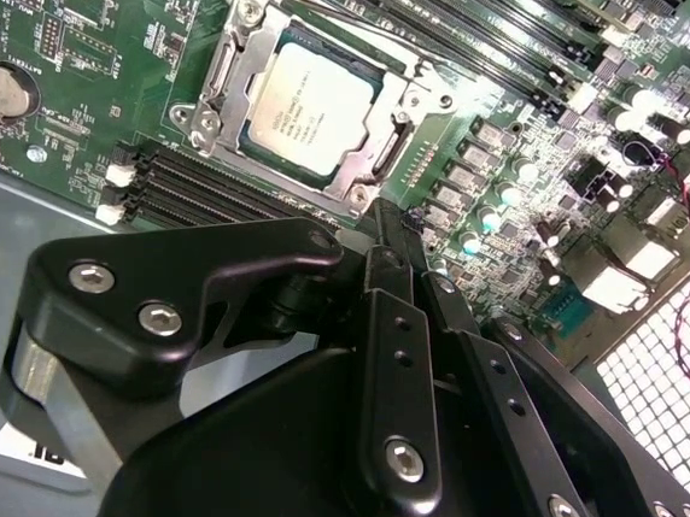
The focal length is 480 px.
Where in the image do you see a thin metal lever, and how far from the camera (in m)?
[333,16], 0.175 m

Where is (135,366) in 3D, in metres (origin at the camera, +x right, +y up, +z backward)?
(-0.029, -0.015, -0.066)

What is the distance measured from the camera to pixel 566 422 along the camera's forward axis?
96 millimetres

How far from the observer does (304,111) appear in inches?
7.41

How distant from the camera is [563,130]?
0.20 m

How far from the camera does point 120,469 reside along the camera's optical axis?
5.8 cm

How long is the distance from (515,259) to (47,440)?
0.20 metres

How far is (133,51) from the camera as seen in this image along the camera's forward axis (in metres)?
0.19

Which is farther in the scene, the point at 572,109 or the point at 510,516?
the point at 572,109

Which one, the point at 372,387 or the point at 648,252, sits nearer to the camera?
the point at 372,387

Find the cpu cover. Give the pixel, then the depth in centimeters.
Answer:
[395,137], 19.6 centimeters

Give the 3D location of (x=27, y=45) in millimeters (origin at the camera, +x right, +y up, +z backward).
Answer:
(-125, 84, -188)

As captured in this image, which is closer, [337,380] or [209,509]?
[209,509]

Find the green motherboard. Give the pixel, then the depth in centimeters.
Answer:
[79, 66], 19.1 centimeters

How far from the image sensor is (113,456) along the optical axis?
61mm

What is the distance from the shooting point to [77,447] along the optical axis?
0.07 meters

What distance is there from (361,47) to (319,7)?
0.068 feet

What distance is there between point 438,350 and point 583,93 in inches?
4.87

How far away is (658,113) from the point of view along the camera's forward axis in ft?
0.62
